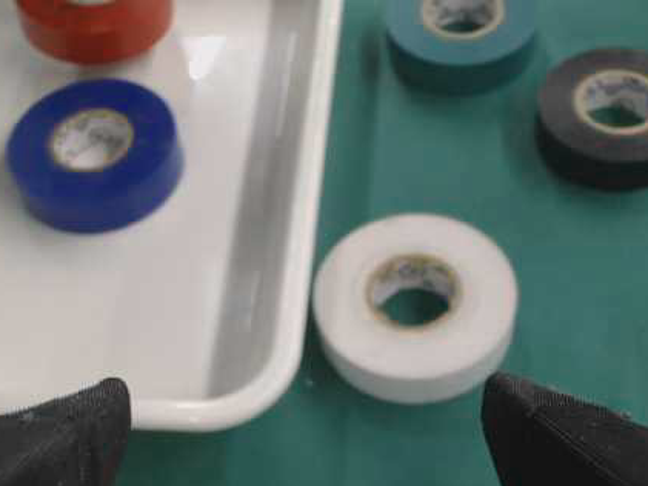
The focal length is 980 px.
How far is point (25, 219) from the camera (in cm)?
43.2
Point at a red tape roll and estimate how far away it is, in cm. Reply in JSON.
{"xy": [79, 31], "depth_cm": 44.1}
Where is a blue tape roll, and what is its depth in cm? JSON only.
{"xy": [93, 154], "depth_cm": 43.9}
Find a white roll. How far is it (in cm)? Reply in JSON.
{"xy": [428, 362], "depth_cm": 35.0}
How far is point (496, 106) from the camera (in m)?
0.439
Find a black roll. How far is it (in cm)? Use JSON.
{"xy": [602, 154], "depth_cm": 39.6}
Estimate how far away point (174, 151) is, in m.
0.424
